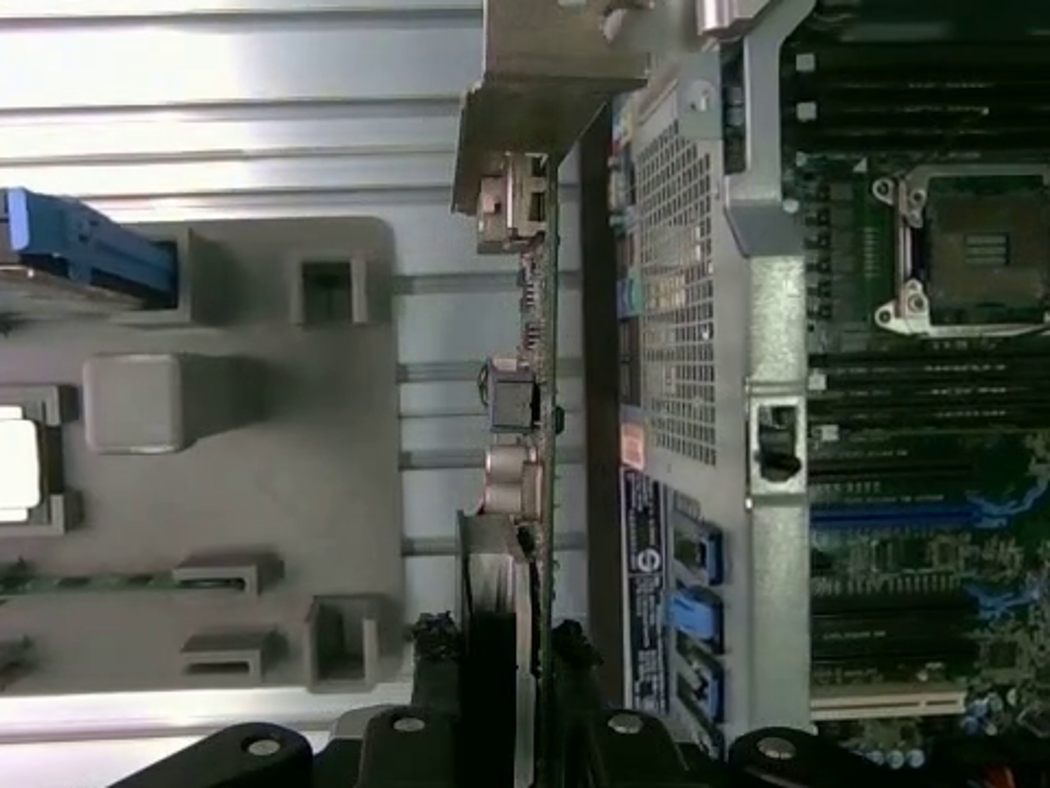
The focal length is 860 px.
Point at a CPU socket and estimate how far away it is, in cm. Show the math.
Location: (985, 230)
Opposite edges: (980, 164), (983, 335)
Apparent size = √((983 - 980)² + (335 - 164)²) = 171 px
True size ≈ 7.5 cm
Depth = focal length · true size / apparent size = 860 · 7.5 / 171 = 37.7 cm
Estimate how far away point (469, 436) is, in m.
0.394
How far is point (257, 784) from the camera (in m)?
0.094
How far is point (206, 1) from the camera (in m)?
0.384
